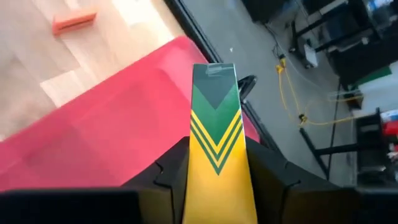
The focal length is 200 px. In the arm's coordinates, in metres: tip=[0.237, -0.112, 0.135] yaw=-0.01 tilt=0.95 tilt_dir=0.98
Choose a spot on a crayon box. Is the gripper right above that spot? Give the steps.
Crayon box: at (217, 143)
Spot straight below the gripper: (123, 169)
Offset right in the picture ≈ -0.013 m, ignoring height (the point only appears right of the landing spot because of the viewpoint)
Offset up in the picture ≈ -0.003 m
Picture right, in the arm's axes = (cos(yaw), sin(yaw)) = (cos(-0.01), sin(-0.01)) = (1.000, -0.010)
Picture up, in the arm's axes = (-sin(yaw), cos(yaw)) = (0.010, 1.000)
Move = offset right * picture right + offset up * picture up = -0.013 * (1.000, -0.010) + (-0.003) * (0.010, 1.000) = (-0.013, -0.003) m
New position = tip + move = (0.237, -0.112) + (-0.013, -0.003) = (0.224, -0.115) m
Distance to move = sqrt((-0.013)^2 + (-0.003)^2) = 0.013 m
Lined up (within 0.02 m)? 0.013 < 0.02, so yes
